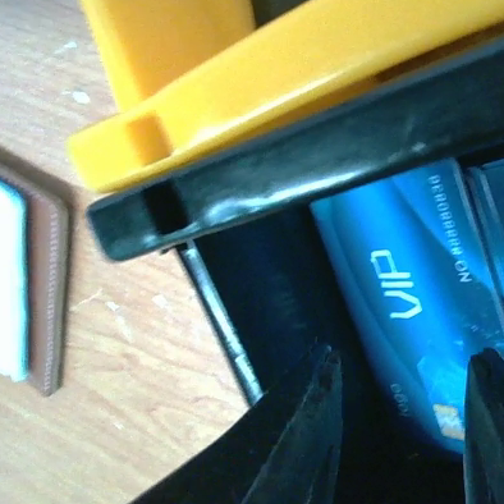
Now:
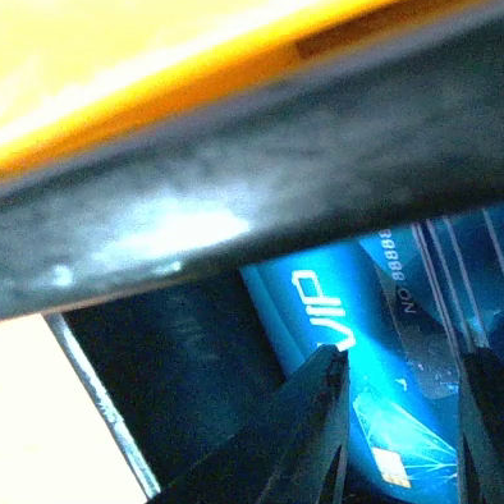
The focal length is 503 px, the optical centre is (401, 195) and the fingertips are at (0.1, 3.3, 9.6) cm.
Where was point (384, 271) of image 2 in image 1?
[445, 247]
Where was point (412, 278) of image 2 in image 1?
[467, 252]
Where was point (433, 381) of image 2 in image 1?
[484, 340]
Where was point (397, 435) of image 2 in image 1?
[454, 391]
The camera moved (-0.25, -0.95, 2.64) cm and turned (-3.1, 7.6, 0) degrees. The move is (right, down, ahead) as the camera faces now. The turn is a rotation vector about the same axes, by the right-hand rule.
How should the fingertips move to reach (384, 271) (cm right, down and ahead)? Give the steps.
Match in image 1: (445, 247)
Lens distortion: small
Without the rotation = (445, 247) rotated by (3.1, -7.6, 0) degrees = (378, 219)
Shift in y = 219 - 271 = -52 px
Pixels from centre = 219 - 195 = 24 px
Depth = (focal length * move down - pixels from centre * move ahead) / shift = (503 * (-0.95) - 24 * 2.64) / (-52) = (-477.85 - 63.36) / (-52) = -541.21 / (-52) = 10.4 cm
Right of the camera = (x - centre x) * depth / focal length = (384 - 401) * 10.4 / 503 = -0.4 cm
Down from the camera = (y - centre y) * depth / focal length = (271 - 195) * 10.4 / 503 = 1.6 cm
Offset = (right, down, depth) - fingertips = (-0.4, 1.6, 10.4) - (0.1, 3.3, 9.6) = (-0.5, -1.7, 0.8) cm
Is that point where the fingertips would close? no
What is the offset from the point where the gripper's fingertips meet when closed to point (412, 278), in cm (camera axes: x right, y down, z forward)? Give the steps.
Match in image 1: (467, 252)
Lens distortion: small
Without the rotation = (467, 252) rotated by (3.1, -7.6, 0) degrees = (400, 224)
Shift in y = 224 - 278 = -54 px
Pixels from centre = 224 - 195 = 29 px
Depth = (focal length * move down - pixels from centre * move ahead) / shift = (503 * (-0.95) - 29 * 2.64) / (-54) = (-477.85 - 76.56) / (-54) = -554.41 / (-54) = 10.3 cm
Right of the camera = (x - centre x) * depth / focal length = (412 - 401) * 10.3 / 503 = 0.2 cm
Down from the camera = (y - centre y) * depth / focal length = (278 - 195) * 10.3 / 503 = 1.7 cm
Offset = (right, down, depth) - fingertips = (0.2, 1.7, 10.3) - (0.1, 3.3, 9.6) = (0.1, -1.6, 0.7) cm
Is that point where the fingertips would close? maybe
